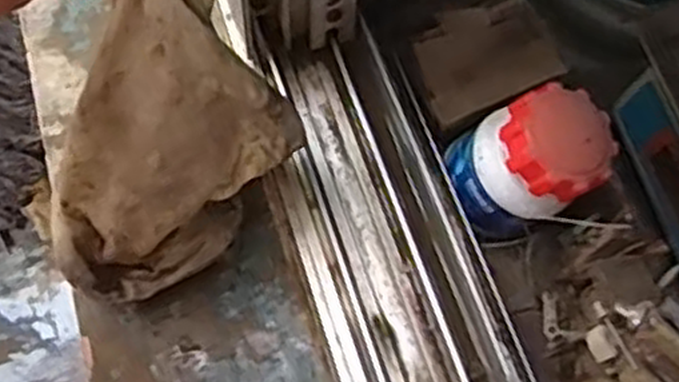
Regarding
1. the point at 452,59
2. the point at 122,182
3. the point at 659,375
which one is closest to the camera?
the point at 659,375

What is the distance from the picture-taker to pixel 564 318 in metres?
0.416

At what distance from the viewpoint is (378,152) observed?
45.6cm

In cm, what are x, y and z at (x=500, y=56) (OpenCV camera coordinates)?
(9.0, -7.5, 49.6)

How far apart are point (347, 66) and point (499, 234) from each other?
0.401ft

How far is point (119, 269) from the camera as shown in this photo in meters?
0.452

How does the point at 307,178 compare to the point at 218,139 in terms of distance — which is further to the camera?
the point at 307,178

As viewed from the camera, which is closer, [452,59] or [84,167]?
[84,167]

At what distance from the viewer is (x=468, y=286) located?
16.48 inches

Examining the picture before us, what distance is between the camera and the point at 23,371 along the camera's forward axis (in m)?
1.393

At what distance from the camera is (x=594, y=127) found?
40.2 centimetres

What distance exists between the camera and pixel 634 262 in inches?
16.04

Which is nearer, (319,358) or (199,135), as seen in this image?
(199,135)

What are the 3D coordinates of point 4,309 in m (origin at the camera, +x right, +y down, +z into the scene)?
(-0.544, 0.192, 1.420)

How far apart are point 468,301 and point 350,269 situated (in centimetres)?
5.8

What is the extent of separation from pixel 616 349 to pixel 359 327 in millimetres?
115

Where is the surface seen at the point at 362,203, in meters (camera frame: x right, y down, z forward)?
(0.011, 0.006, 0.444)

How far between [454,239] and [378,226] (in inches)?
1.49

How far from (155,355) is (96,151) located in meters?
0.119

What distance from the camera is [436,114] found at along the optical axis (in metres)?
0.465

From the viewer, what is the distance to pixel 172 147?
38.0 cm

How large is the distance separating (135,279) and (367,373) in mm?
134

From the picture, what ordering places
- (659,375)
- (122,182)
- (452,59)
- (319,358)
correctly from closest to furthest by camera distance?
(659,375)
(122,182)
(319,358)
(452,59)
